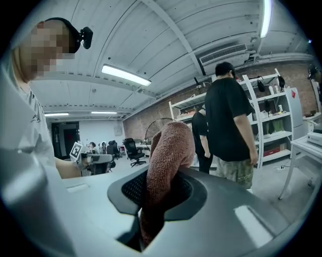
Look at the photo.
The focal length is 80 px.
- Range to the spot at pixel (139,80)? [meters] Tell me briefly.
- The spot at pixel (139,80) sits 1.69 m from the camera.
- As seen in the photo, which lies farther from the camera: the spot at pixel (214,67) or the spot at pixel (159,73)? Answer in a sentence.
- Out of the spot at pixel (214,67) and the spot at pixel (159,73), the one further from the camera is the spot at pixel (159,73).
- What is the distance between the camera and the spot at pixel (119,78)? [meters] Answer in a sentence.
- Measured from the camera, the spot at pixel (119,78) is 1.84 m away.
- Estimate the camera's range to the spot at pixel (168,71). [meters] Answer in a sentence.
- The distance between the lens and the spot at pixel (168,71) is 2.01 m.
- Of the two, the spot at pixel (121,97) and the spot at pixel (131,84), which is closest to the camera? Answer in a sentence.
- Weighing the spot at pixel (121,97) against the spot at pixel (131,84) for camera distance, the nearer is the spot at pixel (131,84).
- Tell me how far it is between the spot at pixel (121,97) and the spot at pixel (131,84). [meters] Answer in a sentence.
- A string stretched from the spot at pixel (121,97) to the spot at pixel (131,84) would measure 0.91 m.
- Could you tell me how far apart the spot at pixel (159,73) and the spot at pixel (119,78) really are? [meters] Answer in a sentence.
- Between the spot at pixel (159,73) and the spot at pixel (119,78), the distance is 1.21 m.
